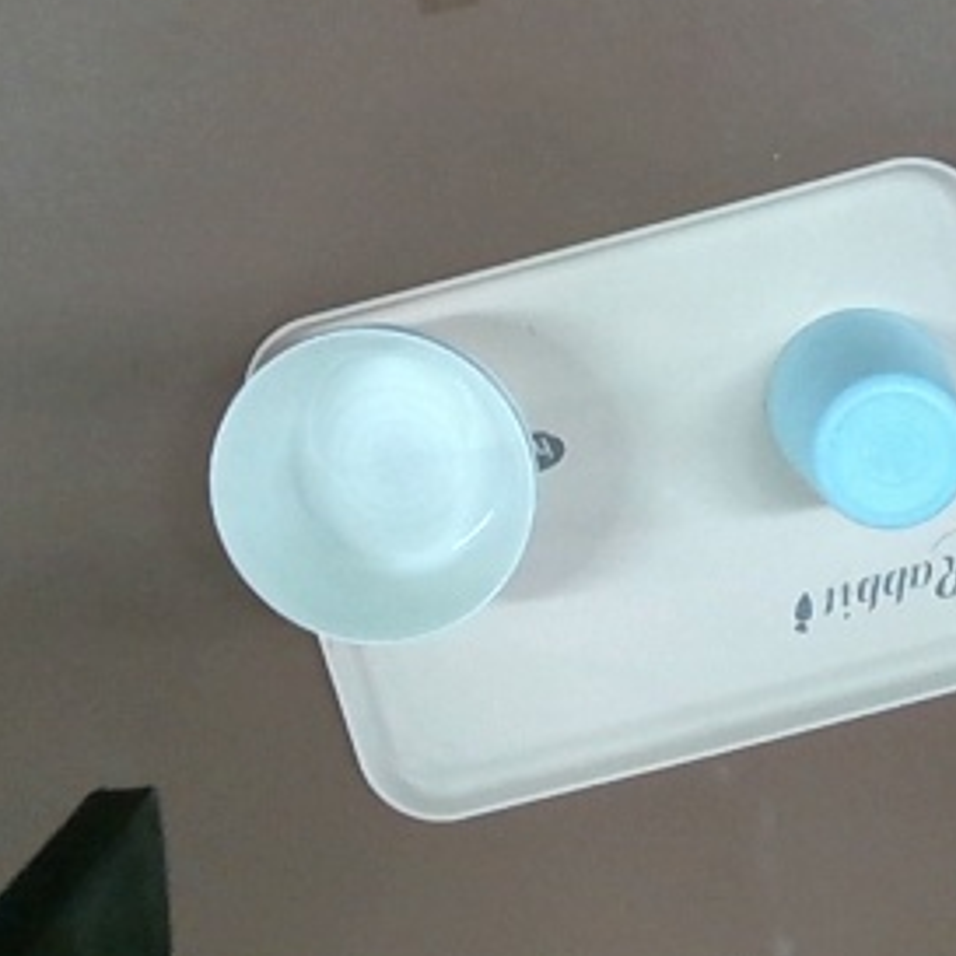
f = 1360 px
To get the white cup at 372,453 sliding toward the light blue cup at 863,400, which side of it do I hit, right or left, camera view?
left
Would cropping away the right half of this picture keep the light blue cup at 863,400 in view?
no
